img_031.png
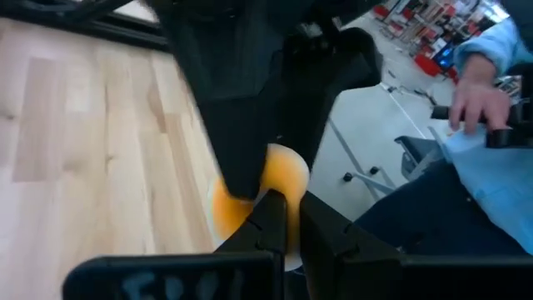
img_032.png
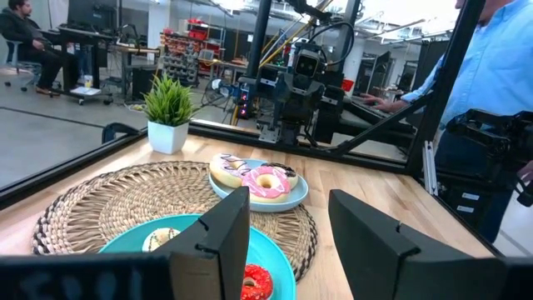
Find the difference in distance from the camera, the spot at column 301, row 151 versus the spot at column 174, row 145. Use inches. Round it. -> 5 in
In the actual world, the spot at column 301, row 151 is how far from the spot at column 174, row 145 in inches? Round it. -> 14 in
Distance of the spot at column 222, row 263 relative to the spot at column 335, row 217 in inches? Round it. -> 2 in
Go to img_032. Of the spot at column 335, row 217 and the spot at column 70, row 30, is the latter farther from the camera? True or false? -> True
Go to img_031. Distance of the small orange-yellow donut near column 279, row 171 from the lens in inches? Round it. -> 4 in
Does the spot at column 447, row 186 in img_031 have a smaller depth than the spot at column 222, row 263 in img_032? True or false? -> False
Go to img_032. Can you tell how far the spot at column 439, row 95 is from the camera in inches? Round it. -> 27 in
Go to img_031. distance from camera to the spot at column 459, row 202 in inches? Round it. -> 23 in
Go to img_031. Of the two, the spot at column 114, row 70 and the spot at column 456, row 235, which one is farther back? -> The spot at column 456, row 235
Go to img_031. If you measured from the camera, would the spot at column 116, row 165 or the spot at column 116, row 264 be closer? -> The spot at column 116, row 264
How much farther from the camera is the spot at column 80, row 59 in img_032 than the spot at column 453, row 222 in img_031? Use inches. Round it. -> 133 in
